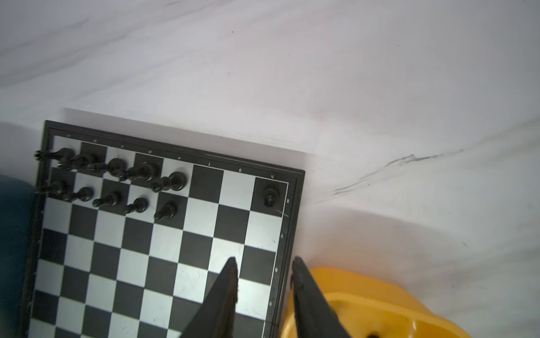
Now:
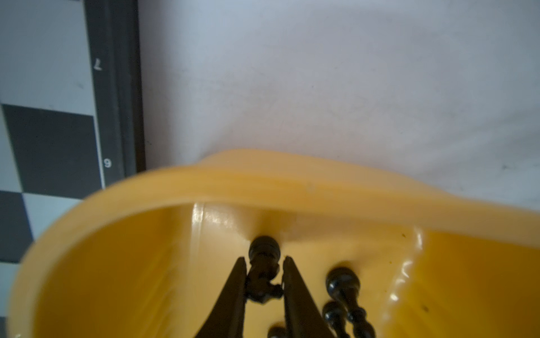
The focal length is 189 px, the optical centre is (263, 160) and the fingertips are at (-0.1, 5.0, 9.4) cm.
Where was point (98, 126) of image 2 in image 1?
[276, 255]
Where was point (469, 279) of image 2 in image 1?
out of view
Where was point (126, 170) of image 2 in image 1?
[284, 273]
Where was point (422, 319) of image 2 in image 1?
out of view
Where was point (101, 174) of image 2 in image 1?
[272, 274]
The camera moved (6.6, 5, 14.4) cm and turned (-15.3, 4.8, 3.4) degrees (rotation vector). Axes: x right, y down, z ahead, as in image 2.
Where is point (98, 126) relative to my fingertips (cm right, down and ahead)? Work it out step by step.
Match in image 1: (276, 255)
Lens distortion: small
Corrected for the turn = (276, 255) rotated by (15.3, -4.8, -3.4) degrees = (263, 198)
Disparity in x = 263 - 98 = 165 px
Pixels from centre = 263 - 263 = 0 px
Depth = (focal length * move right - pixels from centre * move ahead) / disparity = (189 * 6.6 - 0 * 14.4) / 165 = (1247.4 - 0) / 165 = 1247.4 / 165 = 7.6 cm
Right of the camera = (x - centre x) * depth / focal length = (98 - 263) * 7.6 / 189 = -6.6 cm
Down from the camera = (y - centre y) * depth / focal length = (126 - 160) * 7.6 / 189 = -1.4 cm
From the fingertips = (right, down, depth) - fingertips = (-6.6, -1.4, 7.6) - (-0.1, 5.0, 9.4) = (-6.5, -6.4, -1.8) cm
If I closed now, would that point be between the fingertips? no
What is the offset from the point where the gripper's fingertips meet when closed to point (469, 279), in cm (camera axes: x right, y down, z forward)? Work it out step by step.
Match in image 1: out of view, so can't triangulate
Depth by eye ≈ 8.7 cm
Right of the camera ≈ 9.6 cm
Down from the camera ≈ 5.1 cm
From the fingertips = (right, down, depth) - fingertips = (9.6, 5.1, 8.7) - (-0.1, 5.0, 9.4) = (9.7, 0.1, -0.7) cm
If I closed now, would that point be between the fingertips? no
